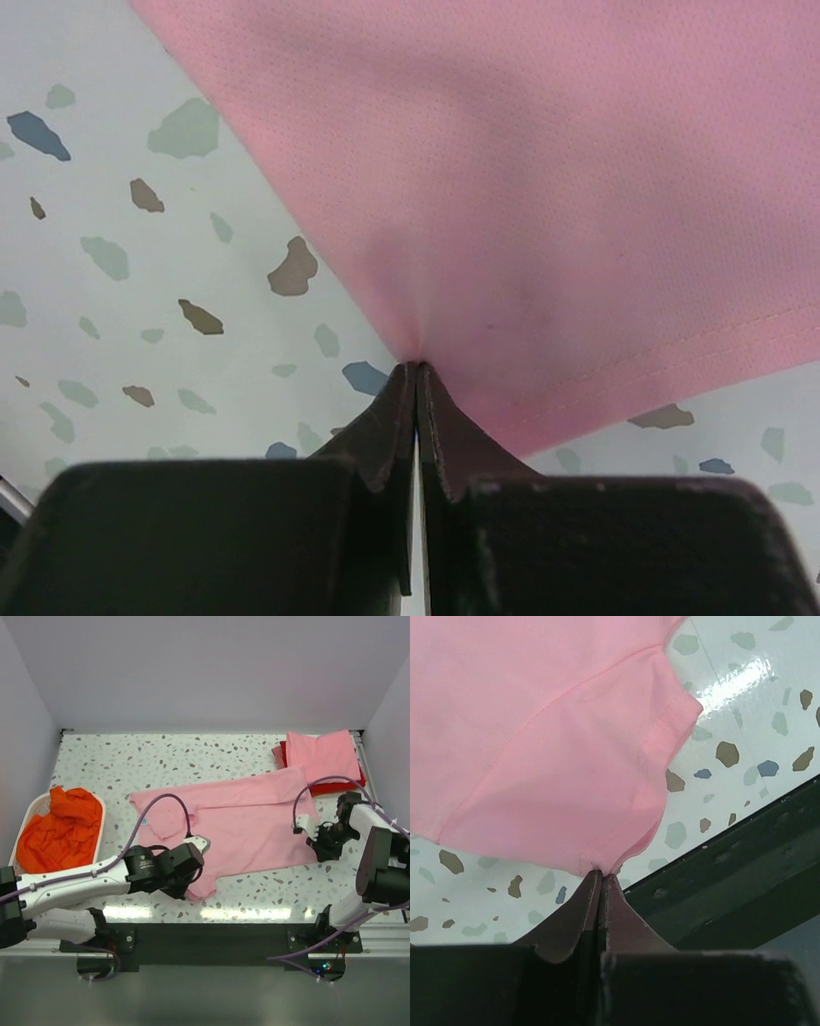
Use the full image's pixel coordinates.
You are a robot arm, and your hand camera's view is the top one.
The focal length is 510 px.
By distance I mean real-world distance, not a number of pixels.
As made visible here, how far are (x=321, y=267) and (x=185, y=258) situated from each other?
0.129 ft

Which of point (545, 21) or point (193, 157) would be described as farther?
point (193, 157)

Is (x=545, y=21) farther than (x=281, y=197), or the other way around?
(x=281, y=197)

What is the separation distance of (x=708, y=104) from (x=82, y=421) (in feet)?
0.71

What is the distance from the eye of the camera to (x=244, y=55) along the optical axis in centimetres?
10.9

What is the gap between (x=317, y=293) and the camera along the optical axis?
14.2 cm

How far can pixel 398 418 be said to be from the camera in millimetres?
99

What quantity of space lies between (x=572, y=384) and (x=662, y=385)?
2.4 cm

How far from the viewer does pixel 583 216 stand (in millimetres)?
120

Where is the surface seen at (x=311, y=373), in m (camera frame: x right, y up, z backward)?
(-0.034, -0.018, -0.158)

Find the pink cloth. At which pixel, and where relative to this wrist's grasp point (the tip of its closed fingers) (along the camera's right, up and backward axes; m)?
(538, 193), offset (0.029, 0.047, 0.031)

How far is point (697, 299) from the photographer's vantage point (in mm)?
128

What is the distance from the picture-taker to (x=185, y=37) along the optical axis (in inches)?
4.26

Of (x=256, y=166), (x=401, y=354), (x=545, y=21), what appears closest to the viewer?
(x=545, y=21)

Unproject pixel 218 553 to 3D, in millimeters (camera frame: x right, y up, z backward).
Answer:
(-12, -14, -30)

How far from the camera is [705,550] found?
0.03m

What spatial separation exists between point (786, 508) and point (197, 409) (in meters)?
0.20

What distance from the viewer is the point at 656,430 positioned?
0.15 metres
